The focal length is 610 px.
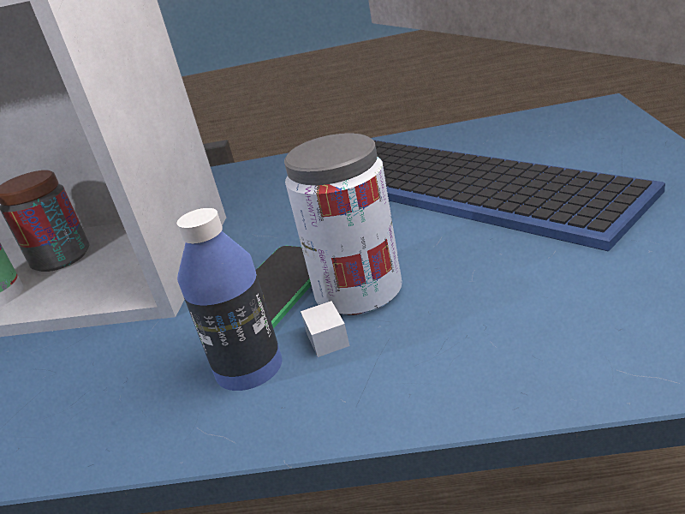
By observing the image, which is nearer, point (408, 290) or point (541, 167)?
point (408, 290)

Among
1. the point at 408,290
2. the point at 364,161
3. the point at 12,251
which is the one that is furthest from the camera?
the point at 12,251

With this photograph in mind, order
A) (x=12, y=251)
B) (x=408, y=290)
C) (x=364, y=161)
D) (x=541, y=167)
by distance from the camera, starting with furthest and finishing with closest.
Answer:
(x=12, y=251) > (x=541, y=167) > (x=408, y=290) > (x=364, y=161)

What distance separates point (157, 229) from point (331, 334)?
211 millimetres

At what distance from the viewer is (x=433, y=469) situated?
0.41 metres

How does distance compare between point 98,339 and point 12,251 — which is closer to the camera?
point 98,339

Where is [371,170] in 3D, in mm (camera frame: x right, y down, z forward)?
(23, -70, 493)

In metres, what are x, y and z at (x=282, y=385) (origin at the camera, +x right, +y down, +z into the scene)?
(-0.048, 0.102, 0.485)

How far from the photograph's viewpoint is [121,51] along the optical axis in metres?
0.56

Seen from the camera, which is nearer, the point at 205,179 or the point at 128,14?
the point at 128,14

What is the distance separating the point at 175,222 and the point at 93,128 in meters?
0.15

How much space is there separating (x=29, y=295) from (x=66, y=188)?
0.561ft

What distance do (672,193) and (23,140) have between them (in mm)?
747

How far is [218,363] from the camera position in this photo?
478 mm

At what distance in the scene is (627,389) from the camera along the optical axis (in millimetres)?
414

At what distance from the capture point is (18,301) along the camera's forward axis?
661 millimetres

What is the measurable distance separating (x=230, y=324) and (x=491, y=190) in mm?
351

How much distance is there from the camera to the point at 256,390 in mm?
485

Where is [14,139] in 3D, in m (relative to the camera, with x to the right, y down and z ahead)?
(-0.403, -0.145, 0.748)

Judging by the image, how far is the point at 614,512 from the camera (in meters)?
1.07

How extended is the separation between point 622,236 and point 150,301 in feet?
1.51

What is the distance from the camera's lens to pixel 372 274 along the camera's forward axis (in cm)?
52.4

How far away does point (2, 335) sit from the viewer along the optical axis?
63.1 cm
